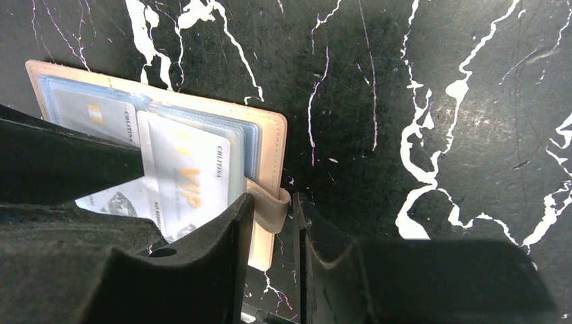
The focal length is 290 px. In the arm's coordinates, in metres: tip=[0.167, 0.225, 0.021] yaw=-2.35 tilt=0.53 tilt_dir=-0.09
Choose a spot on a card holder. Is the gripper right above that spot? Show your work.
Card holder: pixel (270, 196)
Spot straight below the gripper: (271, 199)
Error right in the picture: about 0.000 m
Error up in the picture: about 0.003 m
Picture right, in the arm's axes = (cos(yaw), sin(yaw)) = (cos(-2.35), sin(-2.35)) = (-0.703, -0.711)
Picture up, in the arm's axes = (-sin(yaw), cos(yaw)) = (0.711, -0.703)
Move = error right * picture right + error up * picture up = 0.000 * (-0.703, -0.711) + 0.003 * (0.711, -0.703) = (0.002, -0.002) m
Goal = tip + move = (0.167, 0.225) + (0.002, -0.002) = (0.169, 0.223) m
Length of the move = sqrt(0.002^2 + (-0.002)^2) = 0.003 m
Lined up (within 0.02 m)? 0.003 < 0.02, so yes
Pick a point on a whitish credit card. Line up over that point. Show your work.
Whitish credit card: pixel (187, 153)
Spot straight below the gripper: (271, 199)
Error right in the picture: about -0.044 m
Error up in the picture: about 0.021 m
Picture right, in the arm's axes = (cos(yaw), sin(yaw)) = (cos(-2.35), sin(-2.35)) = (-0.703, -0.711)
Picture up, in the arm's axes = (-sin(yaw), cos(yaw)) = (0.711, -0.703)
Move = error right * picture right + error up * picture up = -0.044 * (-0.703, -0.711) + 0.021 * (0.711, -0.703) = (0.046, 0.017) m
Goal = tip + move = (0.167, 0.225) + (0.046, 0.017) = (0.213, 0.242) m
Length of the move = sqrt(0.046^2 + 0.017^2) = 0.049 m
Lined up to begin with (within 0.02 m)? 0.049 >= 0.02, so no
